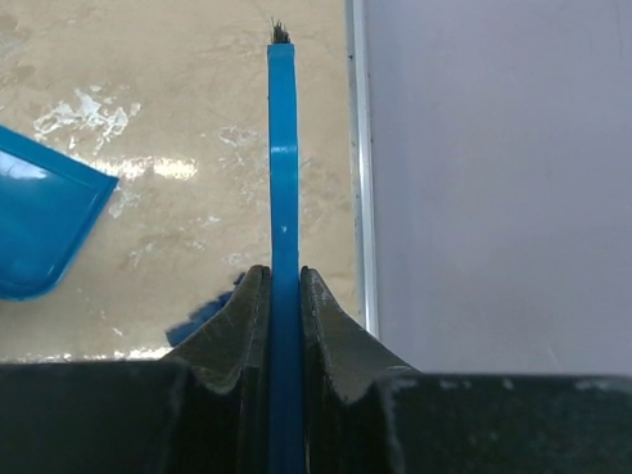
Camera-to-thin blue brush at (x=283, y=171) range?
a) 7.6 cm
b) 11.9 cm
b

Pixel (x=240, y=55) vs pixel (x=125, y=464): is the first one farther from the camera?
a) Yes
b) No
a

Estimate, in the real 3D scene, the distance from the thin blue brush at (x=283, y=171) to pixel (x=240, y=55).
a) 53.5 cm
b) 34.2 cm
b

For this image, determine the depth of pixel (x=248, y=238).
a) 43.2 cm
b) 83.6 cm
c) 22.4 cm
a

